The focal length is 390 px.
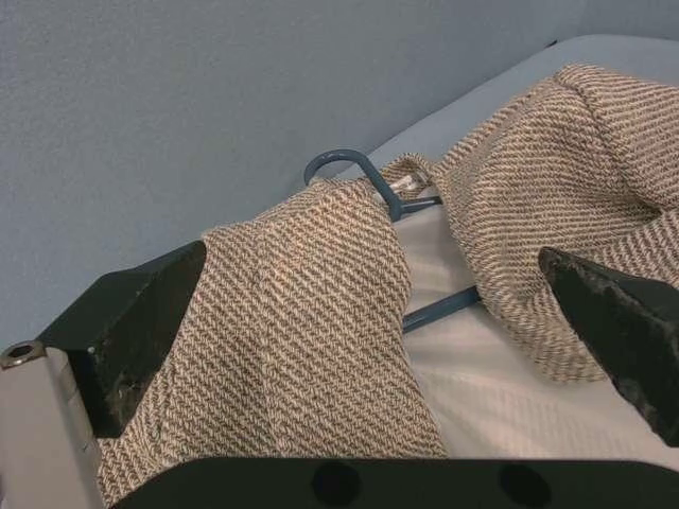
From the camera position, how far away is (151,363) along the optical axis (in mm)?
93

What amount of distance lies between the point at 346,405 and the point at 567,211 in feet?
0.555

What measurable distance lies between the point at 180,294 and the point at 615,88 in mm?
244

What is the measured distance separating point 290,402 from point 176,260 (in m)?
0.092

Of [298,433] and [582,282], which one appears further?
[298,433]

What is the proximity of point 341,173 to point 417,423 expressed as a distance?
0.832 ft

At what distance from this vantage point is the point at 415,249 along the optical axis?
0.244 metres

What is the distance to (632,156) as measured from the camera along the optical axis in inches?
8.09

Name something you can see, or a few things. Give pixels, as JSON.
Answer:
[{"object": "thin blue hanger", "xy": [380, 183]}]

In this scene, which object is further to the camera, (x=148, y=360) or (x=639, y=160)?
(x=639, y=160)

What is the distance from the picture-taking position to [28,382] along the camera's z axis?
0.223 ft

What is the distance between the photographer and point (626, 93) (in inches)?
8.24

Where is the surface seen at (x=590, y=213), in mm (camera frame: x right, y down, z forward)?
(154, -22, 227)

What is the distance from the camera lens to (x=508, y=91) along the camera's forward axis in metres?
0.430

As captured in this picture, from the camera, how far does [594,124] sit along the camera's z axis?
20.3 centimetres

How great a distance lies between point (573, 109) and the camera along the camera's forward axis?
202 millimetres

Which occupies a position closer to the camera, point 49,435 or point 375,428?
point 49,435

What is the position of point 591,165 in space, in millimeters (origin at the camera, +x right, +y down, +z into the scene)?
(145, -47, 213)
